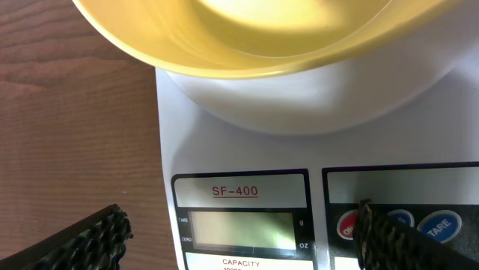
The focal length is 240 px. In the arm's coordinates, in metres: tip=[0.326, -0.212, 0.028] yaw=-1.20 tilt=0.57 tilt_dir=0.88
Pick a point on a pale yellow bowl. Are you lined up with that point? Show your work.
Pale yellow bowl: at (210, 38)
Spot straight below the gripper: (250, 210)
Gap right in the image ≈ -0.011 m
Gap up in the image ≈ 0.072 m
Image right, in the arm's axes = (cos(yaw), sin(yaw)) = (cos(-1.20), sin(-1.20)) = (0.362, -0.932)
Image up, in the arm's axes = (-sin(yaw), cos(yaw)) = (0.932, 0.362)
Move = gap right × image right + gap up × image up = -0.011 × (0.362, -0.932) + 0.072 × (0.932, 0.362) = (0.063, 0.036) m
Goal = tip + move = (0.326, -0.212) + (0.063, 0.036) = (0.389, -0.176) m
Length of the move = √(0.063² + 0.036²) = 0.073 m
Lined up (within 0.02 m)? 0.073 ≥ 0.02, so no
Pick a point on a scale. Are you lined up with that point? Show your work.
Scale: at (265, 190)
Spot straight below the gripper: (250, 210)
Gap right in the image ≈ 0.007 m
Gap up in the image ≈ 0.010 m
Image right, in the arm's axes = (cos(yaw), sin(yaw)) = (cos(-1.20), sin(-1.20)) = (0.362, -0.932)
Image up, in the arm's axes = (-sin(yaw), cos(yaw)) = (0.932, 0.362)
Move = gap right × image right + gap up × image up = 0.007 × (0.362, -0.932) + 0.010 × (0.932, 0.362) = (0.012, -0.003) m
Goal = tip + move = (0.326, -0.212) + (0.012, -0.003) = (0.338, -0.215) m
Length of the move = √(0.012² + (-0.003)²) = 0.012 m
Lined up (within 0.02 m)? 0.012 < 0.02, so yes
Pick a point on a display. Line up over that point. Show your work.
Display: at (223, 229)
Spot straight below the gripper: (250, 210)
Gap right in the image ≈ -0.015 m
Gap up in the image ≈ -0.011 m
Image right, in the arm's axes = (cos(yaw), sin(yaw)) = (cos(-1.20), sin(-1.20)) = (0.362, -0.932)
Image up, in the arm's axes = (-sin(yaw), cos(yaw)) = (0.932, 0.362)
Move = gap right × image right + gap up × image up = -0.015 × (0.362, -0.932) + (-0.011) × (0.932, 0.362) = (-0.016, 0.010) m
Goal = tip + move = (0.326, -0.212) + (-0.016, 0.010) = (0.310, -0.202) m
Length of the move = √((-0.016)² + 0.010²) = 0.019 m
Lined up before the move (within 0.02 m)? 0.019 < 0.02, so yes
